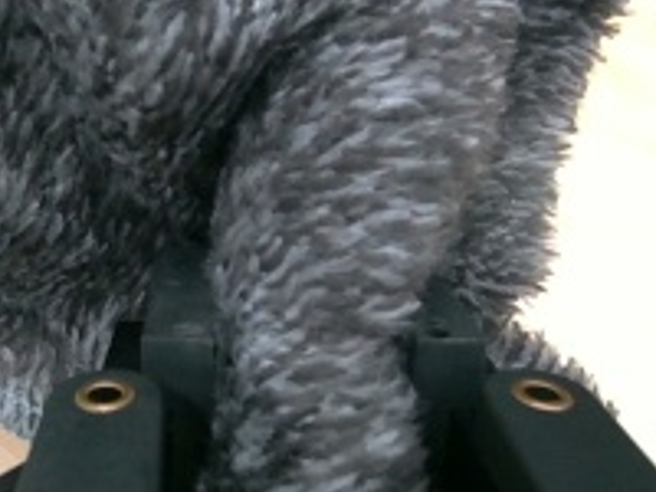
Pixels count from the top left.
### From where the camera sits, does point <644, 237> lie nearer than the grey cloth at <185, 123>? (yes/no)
No

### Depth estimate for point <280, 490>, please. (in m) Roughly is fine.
0.07 m

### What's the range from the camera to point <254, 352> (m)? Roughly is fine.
0.08 m

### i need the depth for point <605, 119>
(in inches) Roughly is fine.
11 in

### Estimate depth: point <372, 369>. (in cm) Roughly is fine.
8 cm

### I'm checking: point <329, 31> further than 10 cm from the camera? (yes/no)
No

